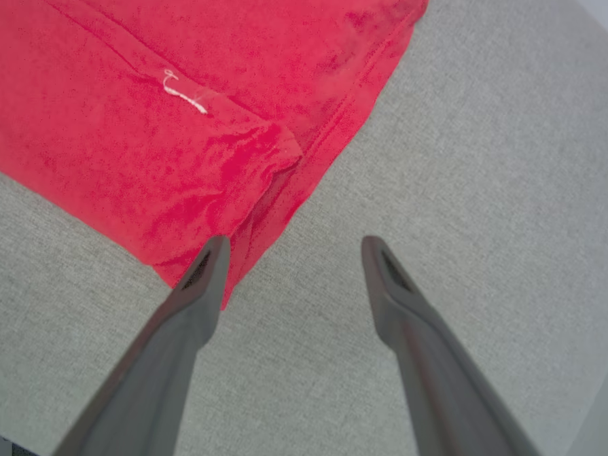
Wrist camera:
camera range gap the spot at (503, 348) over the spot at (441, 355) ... 7 inches
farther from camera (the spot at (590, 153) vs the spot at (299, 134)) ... The spot at (590, 153)
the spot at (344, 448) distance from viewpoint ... 8 inches
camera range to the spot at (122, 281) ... 7 inches
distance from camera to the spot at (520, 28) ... 10 inches
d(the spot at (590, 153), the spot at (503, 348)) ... 7 inches
